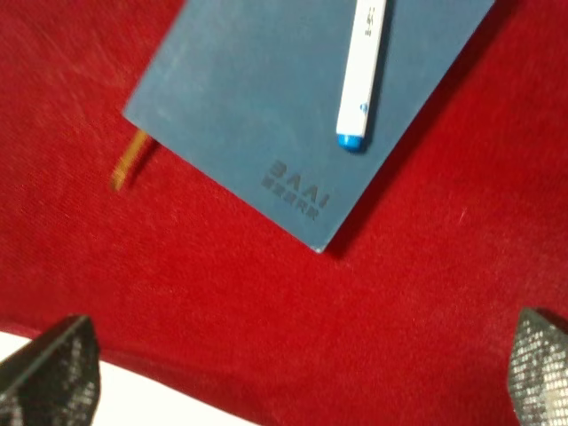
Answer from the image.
how far sideways is the notebook cover located at (237, 92) from the tool tip
Measure in cm. Format: JSON Count right as positive. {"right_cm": -3.1}
In which direction and by how much should the end effector translate sideways to align with the pen located at (356, 113), in cm? Format: JSON Positive means right. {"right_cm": 3.9}
Is the notebook cover located at (237, 92) beyond where the jaws end up after a 40 cm advance along their pointing direction? Format: JSON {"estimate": false}
How far must the jaws travel forward to reach the level of the pen located at (356, 113), in cm? Format: JSON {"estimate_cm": 20.8}
Vertically, in the gripper's view, how far is the pen located at (356, 113) from the jaws' center line, in cm? Format: JSON Positive means down. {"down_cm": -1.1}
